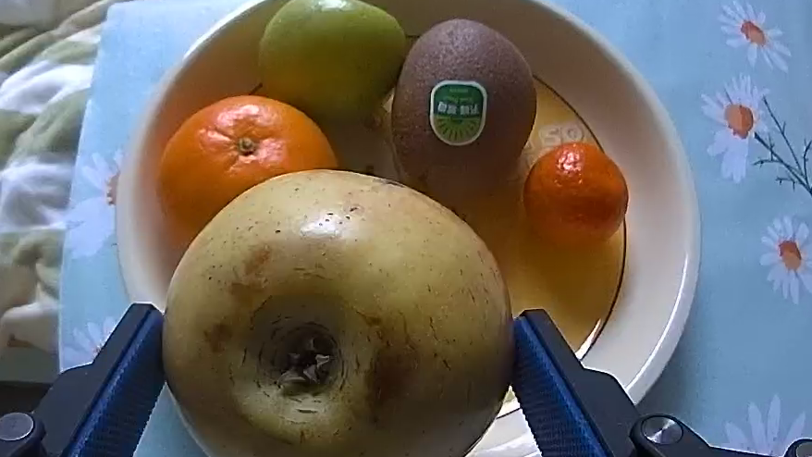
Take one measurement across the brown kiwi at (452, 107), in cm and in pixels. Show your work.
Physical size ≈ 4.8 cm
Edges: (397, 79), (524, 143)
Size in pixels = √((524 − 397)² + (143 − 79)²) = 142 px
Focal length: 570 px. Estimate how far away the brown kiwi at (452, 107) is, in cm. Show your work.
Depth = focal length × physical size ÷ size in pixels = 570 × 4.8 ÷ 142 = 19.3 cm
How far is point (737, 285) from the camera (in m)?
0.190
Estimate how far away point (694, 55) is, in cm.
25.4
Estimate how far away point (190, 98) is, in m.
0.205
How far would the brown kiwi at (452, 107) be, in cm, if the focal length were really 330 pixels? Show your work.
Depth = focal length × physical size ÷ size in pixels = 330 × 4.8 ÷ 142 = 11.2 cm
